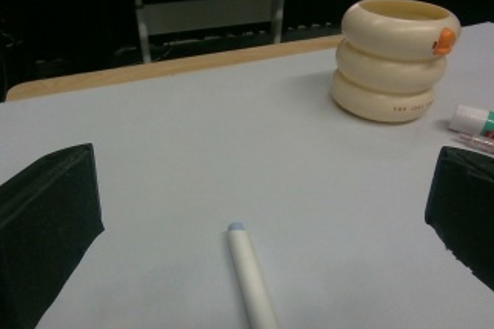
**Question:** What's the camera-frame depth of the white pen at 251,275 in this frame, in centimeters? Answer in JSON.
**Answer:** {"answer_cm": 19.1}

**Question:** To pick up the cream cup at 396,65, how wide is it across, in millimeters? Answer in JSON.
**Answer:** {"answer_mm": 97}

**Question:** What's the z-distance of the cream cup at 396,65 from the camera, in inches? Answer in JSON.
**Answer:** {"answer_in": 11.6}

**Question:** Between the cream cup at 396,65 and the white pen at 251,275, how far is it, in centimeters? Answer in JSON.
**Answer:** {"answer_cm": 22.3}

